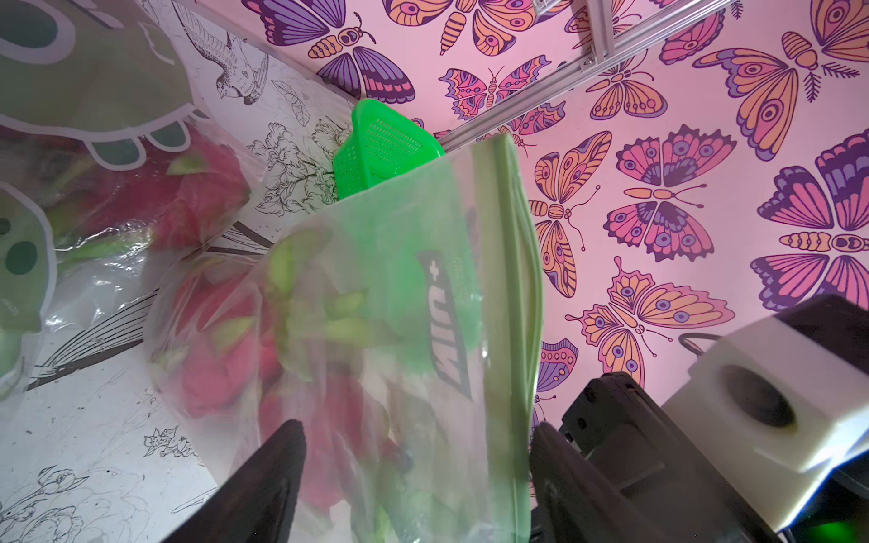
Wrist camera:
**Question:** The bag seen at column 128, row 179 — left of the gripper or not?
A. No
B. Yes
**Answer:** B

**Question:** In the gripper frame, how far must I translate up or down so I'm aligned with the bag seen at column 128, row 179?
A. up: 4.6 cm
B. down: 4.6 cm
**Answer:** A

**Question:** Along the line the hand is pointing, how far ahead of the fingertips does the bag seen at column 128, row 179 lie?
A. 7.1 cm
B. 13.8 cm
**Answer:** B

